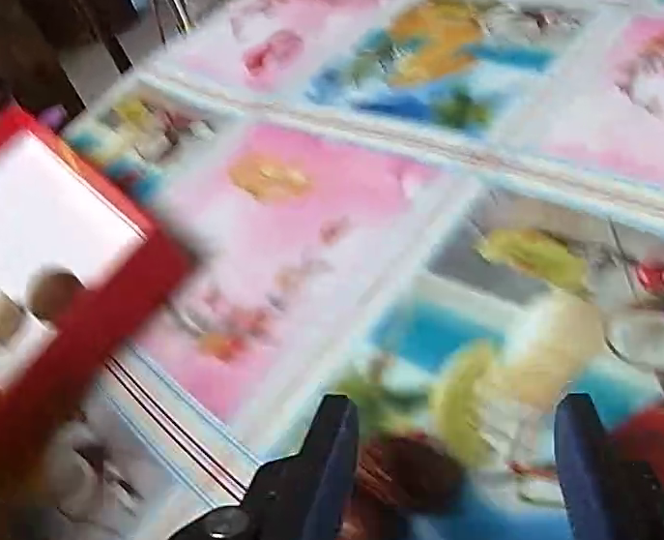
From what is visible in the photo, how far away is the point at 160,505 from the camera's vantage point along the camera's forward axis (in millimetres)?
176

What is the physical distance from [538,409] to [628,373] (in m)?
0.027

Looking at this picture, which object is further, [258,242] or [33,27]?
[33,27]

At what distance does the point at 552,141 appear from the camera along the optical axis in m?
0.218

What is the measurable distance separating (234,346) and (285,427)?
42 mm

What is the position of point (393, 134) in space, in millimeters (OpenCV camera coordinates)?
(26, -60, 258)

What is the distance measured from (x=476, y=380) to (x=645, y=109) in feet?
0.455

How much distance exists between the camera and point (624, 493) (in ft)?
0.262

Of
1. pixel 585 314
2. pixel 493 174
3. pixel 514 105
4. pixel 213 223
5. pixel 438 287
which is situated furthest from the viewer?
pixel 213 223

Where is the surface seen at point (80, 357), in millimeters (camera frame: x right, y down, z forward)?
(-100, 34, 219)

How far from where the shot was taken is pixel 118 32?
11.220 ft

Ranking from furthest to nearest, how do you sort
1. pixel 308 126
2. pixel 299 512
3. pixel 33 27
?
1. pixel 33 27
2. pixel 308 126
3. pixel 299 512

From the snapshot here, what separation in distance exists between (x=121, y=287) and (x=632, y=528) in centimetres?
19.8

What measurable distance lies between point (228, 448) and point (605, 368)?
4.59 inches

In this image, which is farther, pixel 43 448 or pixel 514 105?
pixel 514 105

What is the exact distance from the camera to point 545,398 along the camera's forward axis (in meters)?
0.152

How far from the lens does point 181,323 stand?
0.751ft

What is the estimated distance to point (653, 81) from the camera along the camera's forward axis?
0.222 meters

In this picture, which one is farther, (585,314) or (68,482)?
(68,482)

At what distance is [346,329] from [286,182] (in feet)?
0.304

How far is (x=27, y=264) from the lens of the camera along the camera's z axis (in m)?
0.292

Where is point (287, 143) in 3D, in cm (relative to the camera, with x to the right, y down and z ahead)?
(-2.3, -6.1, 28.5)

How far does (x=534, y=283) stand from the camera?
0.586 feet
